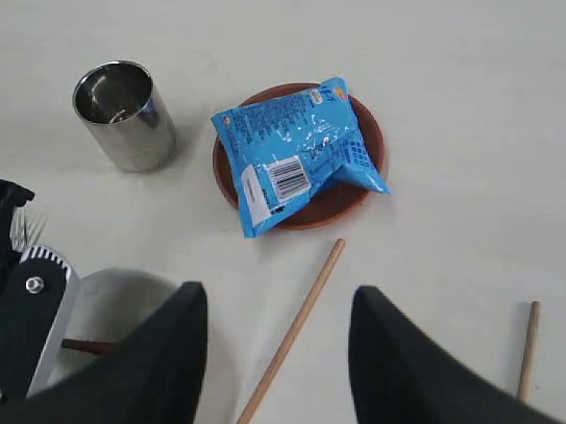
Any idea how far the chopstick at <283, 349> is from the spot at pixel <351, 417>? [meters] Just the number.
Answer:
0.066
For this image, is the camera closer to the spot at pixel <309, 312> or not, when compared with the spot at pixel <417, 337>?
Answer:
no
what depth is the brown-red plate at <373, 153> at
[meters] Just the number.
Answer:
0.439
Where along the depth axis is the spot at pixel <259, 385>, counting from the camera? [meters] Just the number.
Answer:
0.384
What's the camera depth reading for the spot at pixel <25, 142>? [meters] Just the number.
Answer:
0.497
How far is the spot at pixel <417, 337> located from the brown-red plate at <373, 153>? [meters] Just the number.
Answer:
0.357
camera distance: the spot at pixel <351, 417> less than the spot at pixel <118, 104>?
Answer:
yes
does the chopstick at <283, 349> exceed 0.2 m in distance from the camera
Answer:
yes
